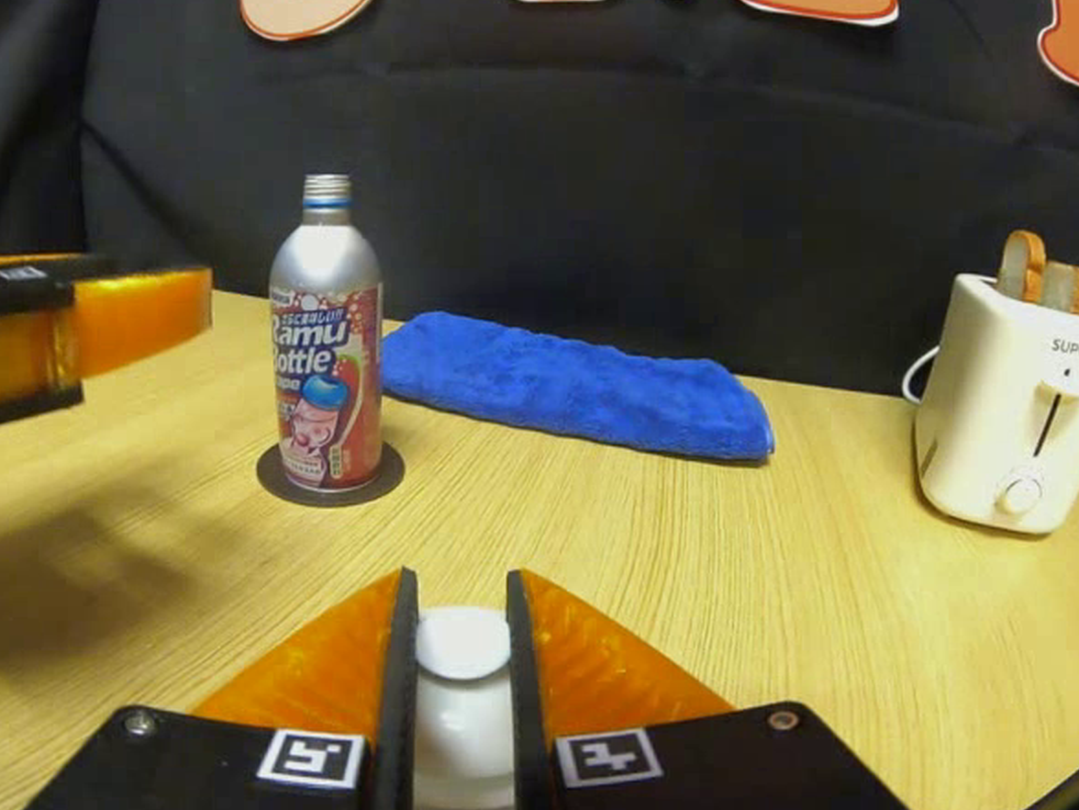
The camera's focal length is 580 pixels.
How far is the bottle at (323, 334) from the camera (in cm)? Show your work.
True size: about 5.9 cm
Endpoints: (272, 335), (381, 334)
Size in pixels = sqrt((381 - 272)^2 + (335 - 334)^2) = 109 px
Depth = focal length * true size / size in pixels = 580 * 5.9 / 109 = 31.4 cm
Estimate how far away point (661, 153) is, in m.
0.488
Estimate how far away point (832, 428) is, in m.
0.429
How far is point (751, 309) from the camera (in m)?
0.509
